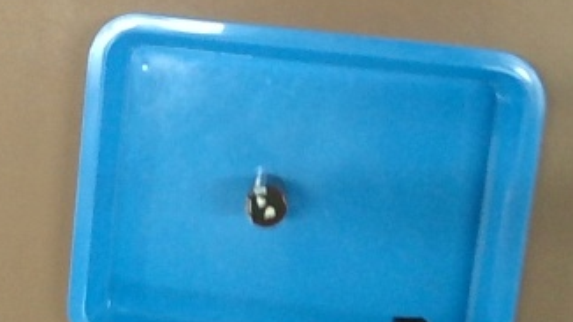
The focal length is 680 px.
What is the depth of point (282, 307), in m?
0.543
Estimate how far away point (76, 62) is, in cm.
54.0
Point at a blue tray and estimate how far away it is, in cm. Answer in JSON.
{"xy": [399, 143], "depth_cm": 52.7}
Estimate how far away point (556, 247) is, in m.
0.525
